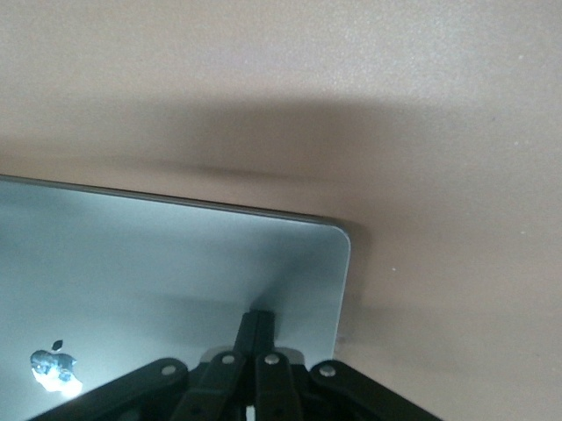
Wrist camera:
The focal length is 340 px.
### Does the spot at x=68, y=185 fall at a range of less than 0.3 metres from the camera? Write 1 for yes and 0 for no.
1

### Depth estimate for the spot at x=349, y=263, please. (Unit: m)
0.154 metres

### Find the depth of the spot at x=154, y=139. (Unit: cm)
14.9 centimetres

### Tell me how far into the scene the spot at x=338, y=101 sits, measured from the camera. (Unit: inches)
5.2 inches

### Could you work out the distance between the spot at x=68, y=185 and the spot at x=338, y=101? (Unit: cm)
13.1 centimetres

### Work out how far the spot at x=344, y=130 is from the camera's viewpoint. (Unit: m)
0.136 metres

